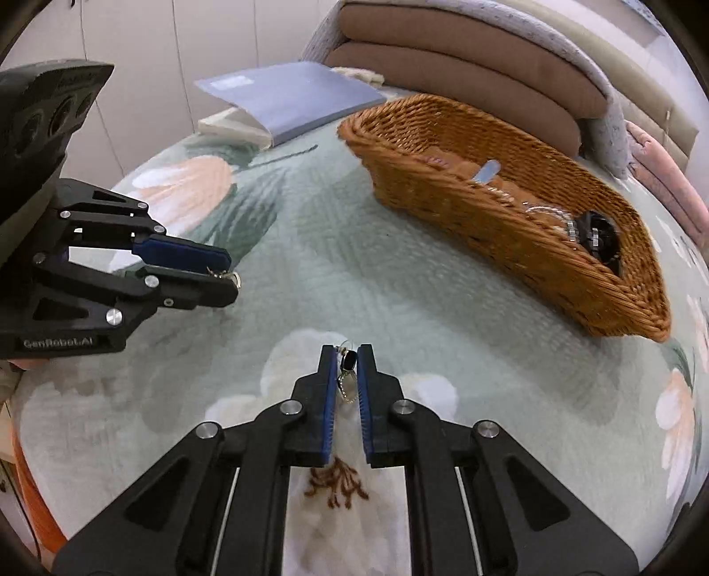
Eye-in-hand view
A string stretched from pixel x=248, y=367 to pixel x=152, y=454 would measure 0.078 meters.
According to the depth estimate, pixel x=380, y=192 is 0.202 meters from the camera.
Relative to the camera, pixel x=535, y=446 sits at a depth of 0.105 meters.
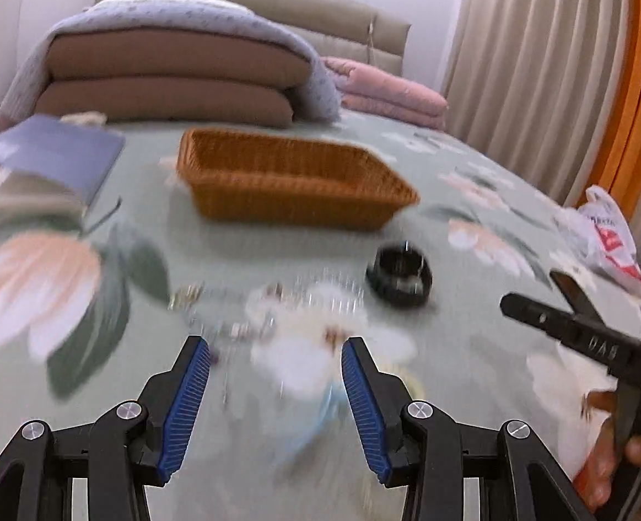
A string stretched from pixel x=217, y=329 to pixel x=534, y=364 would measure 0.322 meters.
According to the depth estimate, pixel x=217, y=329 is 0.243 meters from the camera.
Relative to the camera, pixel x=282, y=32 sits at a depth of 0.687 meters.
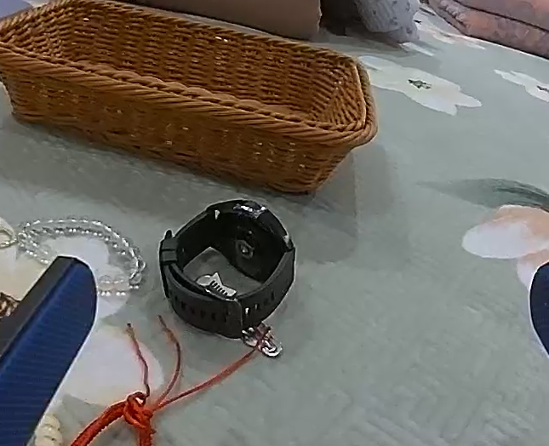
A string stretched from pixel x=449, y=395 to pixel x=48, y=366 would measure 0.198 meters.
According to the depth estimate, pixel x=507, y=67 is 1.019 meters from the camera.
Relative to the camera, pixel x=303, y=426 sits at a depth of 0.208 meters.
